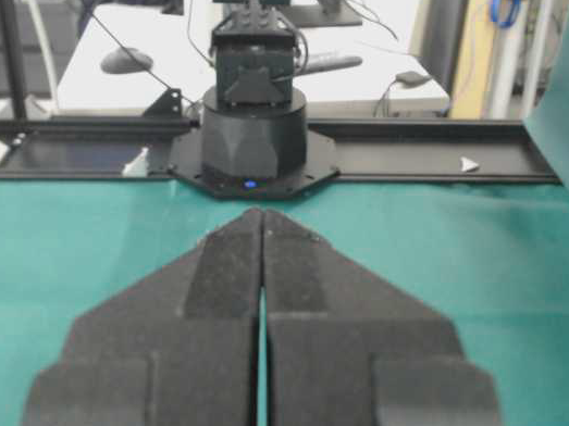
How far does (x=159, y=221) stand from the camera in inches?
28.81

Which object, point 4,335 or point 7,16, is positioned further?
point 7,16

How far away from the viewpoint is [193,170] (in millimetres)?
807

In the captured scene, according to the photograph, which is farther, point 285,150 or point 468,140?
point 468,140

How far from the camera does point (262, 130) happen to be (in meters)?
0.756

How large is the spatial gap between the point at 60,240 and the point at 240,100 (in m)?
0.236

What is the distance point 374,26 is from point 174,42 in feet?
1.385

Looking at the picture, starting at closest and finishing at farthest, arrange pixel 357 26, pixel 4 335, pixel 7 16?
pixel 4 335 < pixel 7 16 < pixel 357 26

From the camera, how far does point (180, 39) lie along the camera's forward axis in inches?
52.20

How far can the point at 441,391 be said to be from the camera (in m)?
0.081

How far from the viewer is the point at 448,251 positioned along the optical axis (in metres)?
0.701

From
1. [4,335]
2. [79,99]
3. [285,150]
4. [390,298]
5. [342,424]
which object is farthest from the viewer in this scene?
[79,99]

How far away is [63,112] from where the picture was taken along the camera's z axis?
103.1 cm

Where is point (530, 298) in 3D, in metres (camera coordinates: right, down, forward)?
(0.219, 0.076, 0.638)

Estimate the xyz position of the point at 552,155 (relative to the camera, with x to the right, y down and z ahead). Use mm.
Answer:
(301, -64, 804)

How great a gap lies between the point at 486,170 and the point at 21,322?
1.843 ft

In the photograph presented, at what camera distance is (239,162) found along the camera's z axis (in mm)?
777

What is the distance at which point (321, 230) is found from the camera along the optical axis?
2.393 feet

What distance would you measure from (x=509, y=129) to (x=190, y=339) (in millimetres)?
930

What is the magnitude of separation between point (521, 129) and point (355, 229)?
0.356 metres

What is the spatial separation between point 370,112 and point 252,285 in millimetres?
1034

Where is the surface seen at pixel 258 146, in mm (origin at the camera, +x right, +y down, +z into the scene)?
(-28, -73, 766)

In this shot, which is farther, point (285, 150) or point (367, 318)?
point (285, 150)
